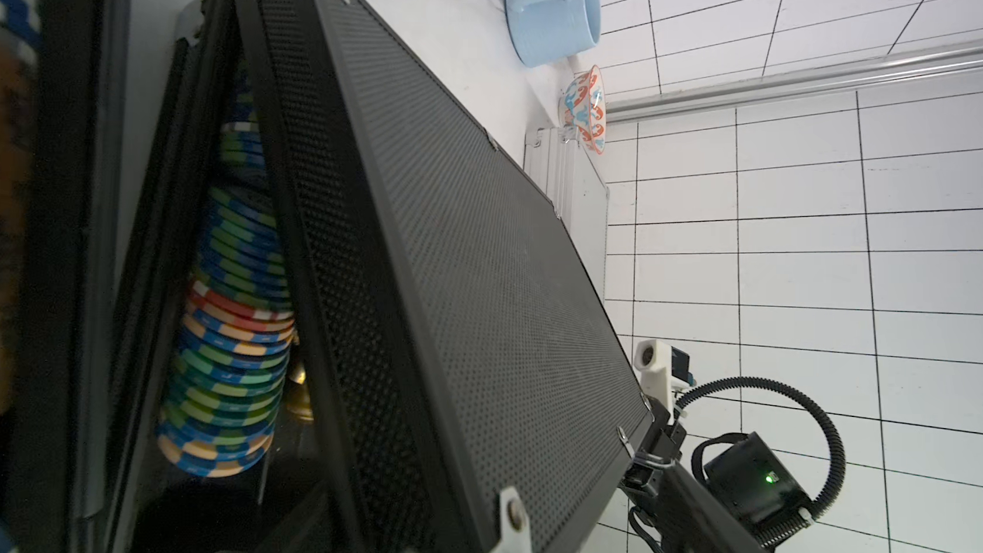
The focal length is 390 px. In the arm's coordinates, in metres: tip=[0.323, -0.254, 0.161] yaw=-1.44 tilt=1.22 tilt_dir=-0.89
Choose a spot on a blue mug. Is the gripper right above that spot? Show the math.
Blue mug: pixel (553, 7)
Where the gripper would land: (491, 481)
Gap right in the image ≈ 0.309 m
Gap up in the image ≈ 0.312 m
Image right, in the arm's axes = (cos(yaw), sin(yaw)) = (cos(-1.44), sin(-1.44)) = (0.130, -0.991)
Image up, in the arm's axes = (-sin(yaw), cos(yaw)) = (0.991, 0.130)
Move = gap right × image right + gap up × image up = 0.309 × (0.130, -0.991) + 0.312 × (0.991, 0.130) = (0.349, -0.266) m
Target = tip + move = (0.323, -0.254) + (0.349, -0.266) = (0.672, -0.520) m
Distance to move = √(0.349² + (-0.266)²) = 0.439 m
Lined up (within 0.02 m)? 0.439 ≥ 0.02, so no
